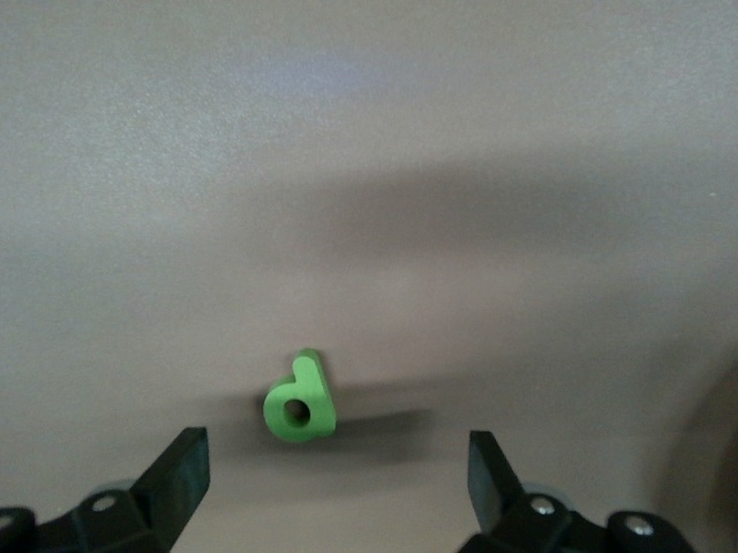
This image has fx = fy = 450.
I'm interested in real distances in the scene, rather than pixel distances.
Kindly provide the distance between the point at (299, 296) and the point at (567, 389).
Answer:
10.5 cm
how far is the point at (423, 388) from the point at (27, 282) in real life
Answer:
14.8 cm
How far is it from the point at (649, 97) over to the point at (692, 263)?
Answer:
5.9 cm
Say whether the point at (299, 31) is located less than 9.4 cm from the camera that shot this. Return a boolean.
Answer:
false
